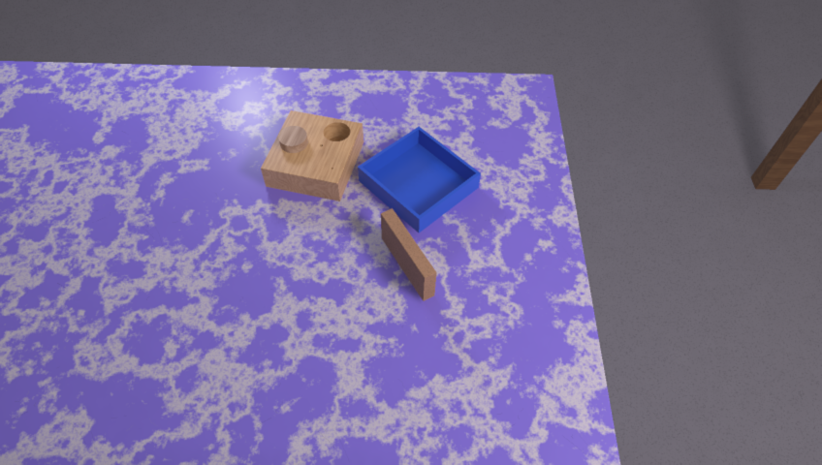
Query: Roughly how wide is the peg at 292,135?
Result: 5.4 cm
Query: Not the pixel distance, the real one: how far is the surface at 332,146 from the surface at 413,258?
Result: 31.3 cm
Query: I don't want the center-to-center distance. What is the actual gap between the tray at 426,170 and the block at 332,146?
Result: 2.0 cm
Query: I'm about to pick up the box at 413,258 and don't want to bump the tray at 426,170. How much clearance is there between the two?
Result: 3.6 cm
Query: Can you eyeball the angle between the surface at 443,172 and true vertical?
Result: 90°
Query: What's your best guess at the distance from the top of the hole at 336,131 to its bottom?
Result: 3.9 cm
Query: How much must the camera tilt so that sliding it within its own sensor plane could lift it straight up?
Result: 54°
